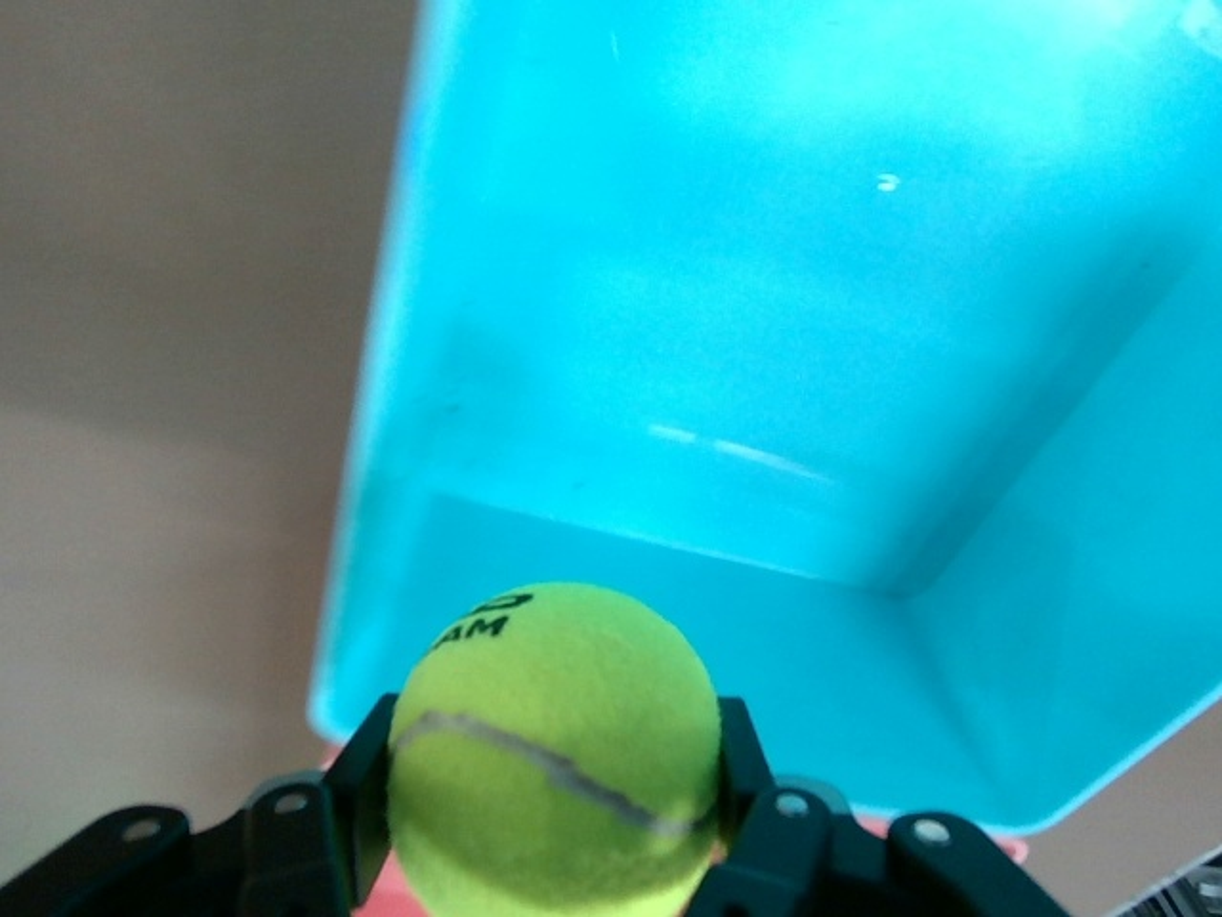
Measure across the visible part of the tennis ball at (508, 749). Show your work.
Physical size ≈ 5.8 cm
Endpoints: (390, 749), (718, 749)
Size in the image = 718 − 390 = 328 px
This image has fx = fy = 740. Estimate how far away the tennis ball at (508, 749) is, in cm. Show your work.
Depth = focal length × physical size / size in the image = 740 × 5.8 / 328 = 13.1 cm
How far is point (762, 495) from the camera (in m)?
0.287
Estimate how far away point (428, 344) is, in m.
0.234
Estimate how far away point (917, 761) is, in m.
0.258
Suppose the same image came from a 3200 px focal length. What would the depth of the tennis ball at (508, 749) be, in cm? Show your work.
Depth = focal length × physical size / size in the image = 3200 × 5.8 / 328 = 56.6 cm
